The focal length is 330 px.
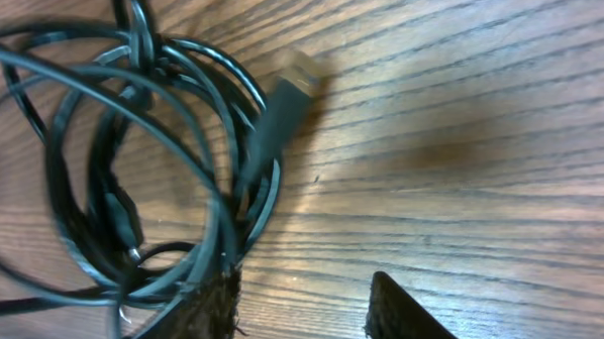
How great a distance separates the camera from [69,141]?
0.721 ft

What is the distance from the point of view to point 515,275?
12.6 cm

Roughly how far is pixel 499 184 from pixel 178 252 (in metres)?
0.171

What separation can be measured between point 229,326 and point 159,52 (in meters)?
0.125

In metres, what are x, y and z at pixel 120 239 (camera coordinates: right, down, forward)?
(-0.093, 0.036, 0.169)

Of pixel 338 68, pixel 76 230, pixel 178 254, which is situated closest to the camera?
pixel 338 68

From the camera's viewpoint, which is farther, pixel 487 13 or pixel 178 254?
pixel 178 254

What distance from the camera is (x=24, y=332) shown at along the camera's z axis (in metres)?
0.291

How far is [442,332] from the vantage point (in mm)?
60

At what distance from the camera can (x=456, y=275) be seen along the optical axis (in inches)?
5.32

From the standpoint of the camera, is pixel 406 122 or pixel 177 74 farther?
pixel 177 74

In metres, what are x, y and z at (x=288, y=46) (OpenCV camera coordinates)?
(-0.006, -0.055, 0.146)

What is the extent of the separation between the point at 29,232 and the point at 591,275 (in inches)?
13.80

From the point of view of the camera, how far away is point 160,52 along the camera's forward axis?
15.2 cm

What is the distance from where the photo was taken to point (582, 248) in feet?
0.380

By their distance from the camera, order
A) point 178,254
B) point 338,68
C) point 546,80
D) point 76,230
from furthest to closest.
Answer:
point 178,254
point 76,230
point 338,68
point 546,80

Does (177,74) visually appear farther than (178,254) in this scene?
No

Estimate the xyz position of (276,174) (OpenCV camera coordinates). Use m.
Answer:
(-0.011, 0.002, 0.147)

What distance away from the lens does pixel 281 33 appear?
0.479 ft

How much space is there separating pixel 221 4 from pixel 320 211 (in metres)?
0.109

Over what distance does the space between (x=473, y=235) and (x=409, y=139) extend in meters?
0.046

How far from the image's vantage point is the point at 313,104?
5.74 inches

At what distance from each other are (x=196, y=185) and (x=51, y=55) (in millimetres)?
135
